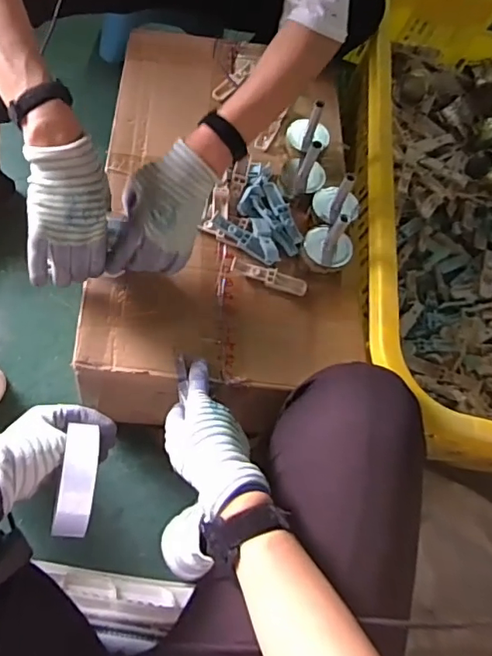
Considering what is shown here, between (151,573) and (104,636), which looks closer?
(104,636)

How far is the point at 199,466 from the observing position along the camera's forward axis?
1.696 ft

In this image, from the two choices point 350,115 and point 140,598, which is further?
point 350,115

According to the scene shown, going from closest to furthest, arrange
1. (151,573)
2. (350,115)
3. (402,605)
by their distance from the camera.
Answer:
(402,605) < (151,573) < (350,115)

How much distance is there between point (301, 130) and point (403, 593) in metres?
0.541

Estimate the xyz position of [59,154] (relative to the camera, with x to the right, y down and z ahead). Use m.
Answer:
(-0.192, -0.180, 0.486)

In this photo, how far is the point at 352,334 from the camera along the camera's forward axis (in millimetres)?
697

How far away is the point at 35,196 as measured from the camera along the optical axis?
499 mm

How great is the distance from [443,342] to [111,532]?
1.962 ft

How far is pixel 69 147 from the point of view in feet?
1.601

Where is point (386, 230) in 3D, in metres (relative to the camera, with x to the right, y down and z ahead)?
(0.168, -0.130, 0.678)

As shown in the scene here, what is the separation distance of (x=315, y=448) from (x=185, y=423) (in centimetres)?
12.6

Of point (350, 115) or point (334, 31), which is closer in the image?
point (334, 31)

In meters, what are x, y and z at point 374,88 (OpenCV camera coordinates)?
(0.187, -0.364, 0.771)

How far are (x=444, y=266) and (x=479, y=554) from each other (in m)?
0.460

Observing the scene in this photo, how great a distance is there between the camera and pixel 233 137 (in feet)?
1.909

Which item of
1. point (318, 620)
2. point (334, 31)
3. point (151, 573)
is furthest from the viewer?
point (151, 573)

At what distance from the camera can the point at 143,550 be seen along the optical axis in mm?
871

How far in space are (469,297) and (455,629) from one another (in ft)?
1.686

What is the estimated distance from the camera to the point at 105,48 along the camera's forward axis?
3.579 feet

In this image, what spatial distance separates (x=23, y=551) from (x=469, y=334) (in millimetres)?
702

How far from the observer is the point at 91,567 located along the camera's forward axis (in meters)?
0.852

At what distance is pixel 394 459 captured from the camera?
0.526 meters
